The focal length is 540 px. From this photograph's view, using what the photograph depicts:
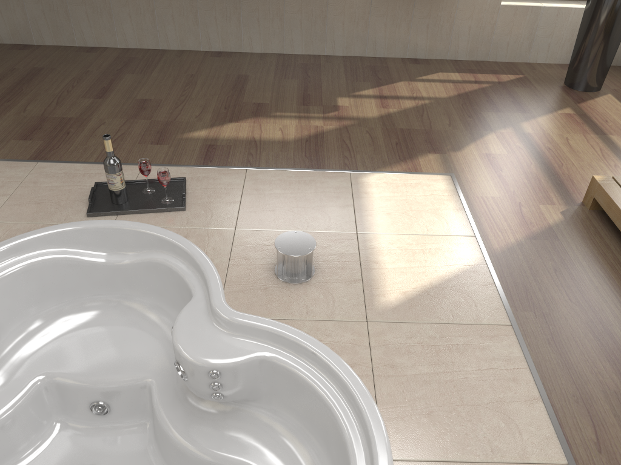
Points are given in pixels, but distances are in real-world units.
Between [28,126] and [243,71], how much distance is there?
1.41 metres

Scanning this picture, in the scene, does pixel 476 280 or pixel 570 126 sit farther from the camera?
pixel 570 126

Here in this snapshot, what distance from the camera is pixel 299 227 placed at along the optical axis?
7.31ft

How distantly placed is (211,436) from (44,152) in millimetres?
1666

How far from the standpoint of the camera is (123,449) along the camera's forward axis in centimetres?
209

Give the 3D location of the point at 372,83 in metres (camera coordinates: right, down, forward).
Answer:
(0.41, -0.99, 3.56)

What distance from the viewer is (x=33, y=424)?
205 centimetres

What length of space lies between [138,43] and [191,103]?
3.61ft

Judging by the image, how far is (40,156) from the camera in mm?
2623

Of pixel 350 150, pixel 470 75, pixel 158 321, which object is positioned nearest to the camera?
pixel 158 321

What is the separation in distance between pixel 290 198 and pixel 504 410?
1.26 m

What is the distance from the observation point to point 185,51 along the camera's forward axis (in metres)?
3.93

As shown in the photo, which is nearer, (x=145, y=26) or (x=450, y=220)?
(x=450, y=220)

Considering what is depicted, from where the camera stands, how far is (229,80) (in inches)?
138

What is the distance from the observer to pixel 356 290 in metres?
1.93

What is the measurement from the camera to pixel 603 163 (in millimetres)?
2769

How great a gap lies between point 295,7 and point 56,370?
285 cm

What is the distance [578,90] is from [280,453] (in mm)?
3085

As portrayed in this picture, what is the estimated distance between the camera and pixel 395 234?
222 centimetres

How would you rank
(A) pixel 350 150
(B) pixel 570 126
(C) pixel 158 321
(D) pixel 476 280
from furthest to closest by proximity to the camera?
(B) pixel 570 126, (A) pixel 350 150, (C) pixel 158 321, (D) pixel 476 280

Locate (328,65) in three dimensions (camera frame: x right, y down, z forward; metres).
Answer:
(0.13, -1.18, 3.80)

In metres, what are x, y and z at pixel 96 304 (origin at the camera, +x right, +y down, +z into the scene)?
(-0.91, 0.31, 2.30)

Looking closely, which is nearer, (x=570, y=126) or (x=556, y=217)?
(x=556, y=217)
